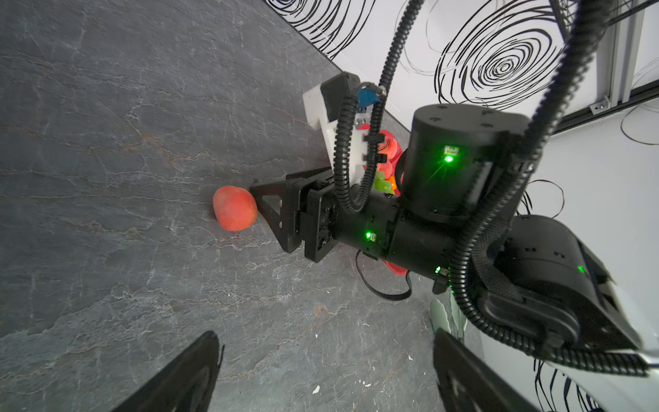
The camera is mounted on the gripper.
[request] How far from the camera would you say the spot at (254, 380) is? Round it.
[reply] It's roughly 23 cm from the lens.
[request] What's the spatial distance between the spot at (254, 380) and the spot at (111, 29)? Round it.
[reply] ~35 cm
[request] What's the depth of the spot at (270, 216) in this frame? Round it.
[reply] The camera is 24 cm from the spot at (270, 216).
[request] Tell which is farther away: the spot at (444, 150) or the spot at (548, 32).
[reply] The spot at (548, 32) lies farther out.
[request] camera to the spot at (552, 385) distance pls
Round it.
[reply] I'd say 59 cm.
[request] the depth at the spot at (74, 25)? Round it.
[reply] About 20 cm from the camera.
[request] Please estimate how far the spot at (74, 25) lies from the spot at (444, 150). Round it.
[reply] Around 32 cm, point to point.
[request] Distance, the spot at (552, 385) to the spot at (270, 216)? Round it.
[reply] I get 84 cm.
